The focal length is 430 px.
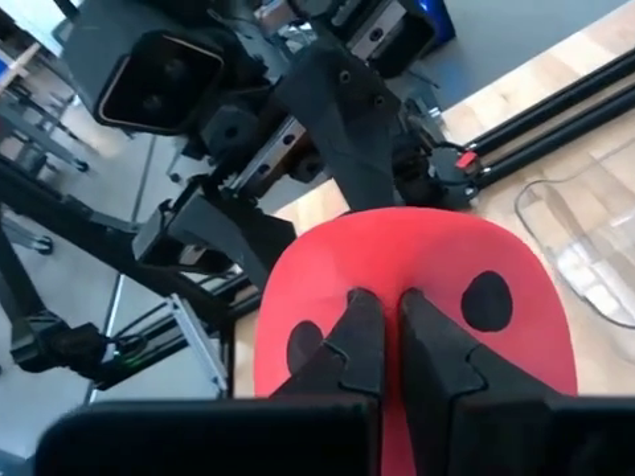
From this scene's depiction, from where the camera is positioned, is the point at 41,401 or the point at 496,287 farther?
the point at 41,401

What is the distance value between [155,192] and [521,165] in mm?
3082

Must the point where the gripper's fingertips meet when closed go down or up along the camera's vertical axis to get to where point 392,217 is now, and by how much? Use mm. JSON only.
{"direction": "up", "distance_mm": 23}

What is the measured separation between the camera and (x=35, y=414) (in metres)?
2.377

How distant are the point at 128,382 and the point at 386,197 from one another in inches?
29.06

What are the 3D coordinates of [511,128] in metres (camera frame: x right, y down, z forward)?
(0.258, -0.145, 0.550)

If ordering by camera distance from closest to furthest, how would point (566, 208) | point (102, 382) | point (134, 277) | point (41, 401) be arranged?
point (566, 208) < point (134, 277) < point (102, 382) < point (41, 401)

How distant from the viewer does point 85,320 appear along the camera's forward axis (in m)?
2.784

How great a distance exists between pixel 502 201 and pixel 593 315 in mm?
179

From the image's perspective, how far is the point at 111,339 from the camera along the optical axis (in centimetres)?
76.7

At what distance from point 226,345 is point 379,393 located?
627mm

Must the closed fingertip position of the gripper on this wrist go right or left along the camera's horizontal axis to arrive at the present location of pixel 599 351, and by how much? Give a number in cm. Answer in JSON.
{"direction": "right", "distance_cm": 23.6}

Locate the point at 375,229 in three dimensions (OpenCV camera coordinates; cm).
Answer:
(1.5, -0.2, 10.8)

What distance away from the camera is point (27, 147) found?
4486mm

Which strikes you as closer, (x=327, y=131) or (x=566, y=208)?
(x=327, y=131)

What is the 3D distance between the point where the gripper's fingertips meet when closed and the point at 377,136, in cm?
7.4

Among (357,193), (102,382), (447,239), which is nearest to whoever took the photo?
(447,239)

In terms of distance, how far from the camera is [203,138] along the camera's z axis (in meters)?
0.194

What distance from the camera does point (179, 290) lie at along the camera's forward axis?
2.032ft

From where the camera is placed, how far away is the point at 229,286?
2.281 feet

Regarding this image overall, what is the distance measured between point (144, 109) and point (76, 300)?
3.273 m

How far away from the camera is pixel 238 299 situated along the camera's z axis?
26.75 inches

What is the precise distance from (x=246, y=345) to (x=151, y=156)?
340.4cm

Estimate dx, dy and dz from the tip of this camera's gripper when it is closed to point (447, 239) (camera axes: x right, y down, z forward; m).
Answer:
(0.014, -0.017, 0.000)

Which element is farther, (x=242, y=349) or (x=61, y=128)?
(x=61, y=128)

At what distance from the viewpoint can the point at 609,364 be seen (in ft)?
1.173

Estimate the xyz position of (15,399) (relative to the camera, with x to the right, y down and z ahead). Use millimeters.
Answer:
(-1719, 927, 2581)
